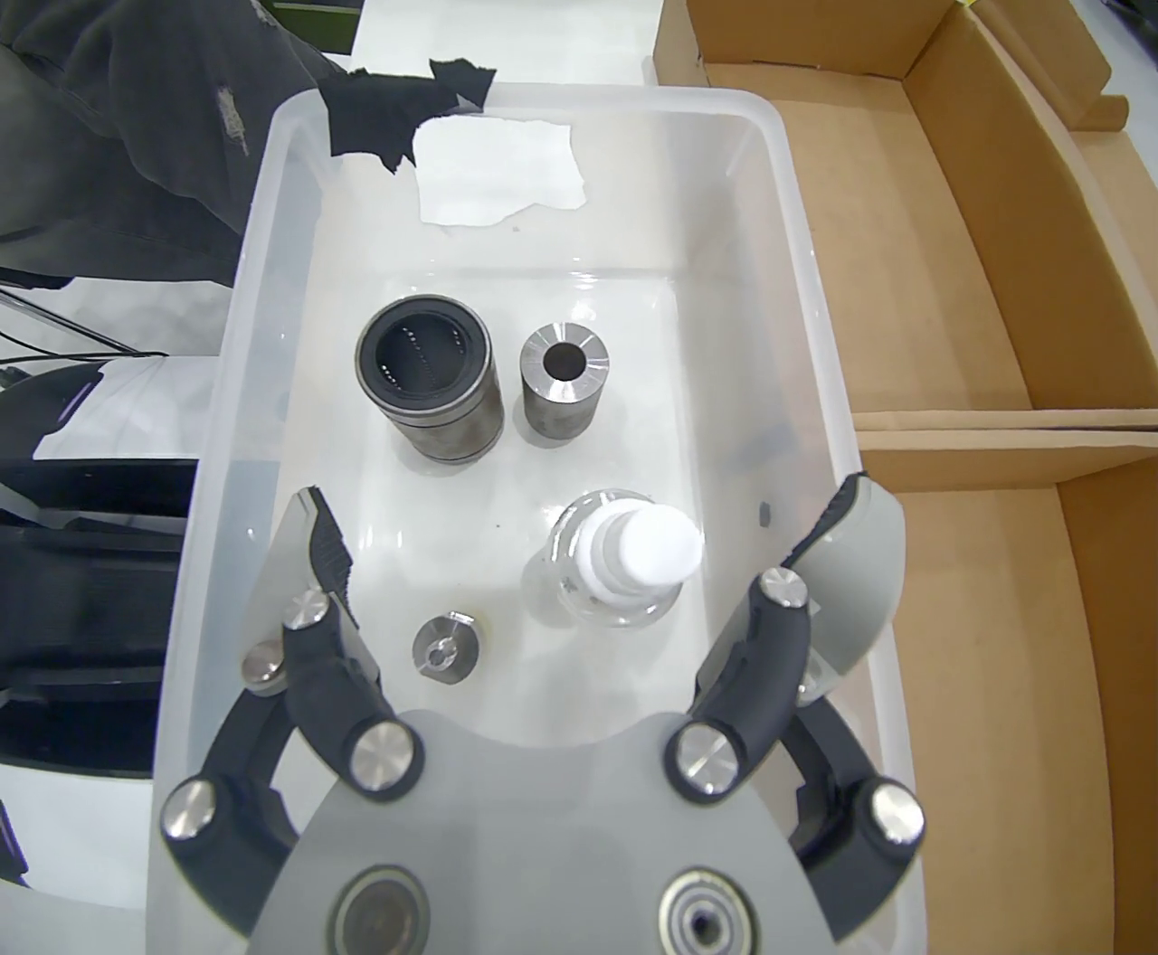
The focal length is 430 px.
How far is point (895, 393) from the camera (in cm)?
23.8
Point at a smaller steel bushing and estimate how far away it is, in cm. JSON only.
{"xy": [564, 380], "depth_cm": 19.7}
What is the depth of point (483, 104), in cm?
16.3
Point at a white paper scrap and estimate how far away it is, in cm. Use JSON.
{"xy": [496, 171], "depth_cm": 19.0}
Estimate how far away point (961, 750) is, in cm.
19.0
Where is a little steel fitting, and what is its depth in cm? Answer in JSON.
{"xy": [443, 646], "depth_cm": 15.8}
